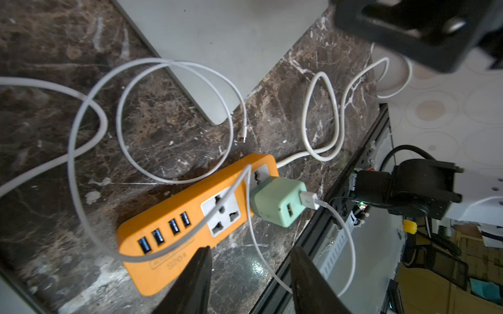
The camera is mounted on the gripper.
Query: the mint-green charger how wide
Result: 53 millimeters.
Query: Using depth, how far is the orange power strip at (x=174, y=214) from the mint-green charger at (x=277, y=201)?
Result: 84 millimeters.
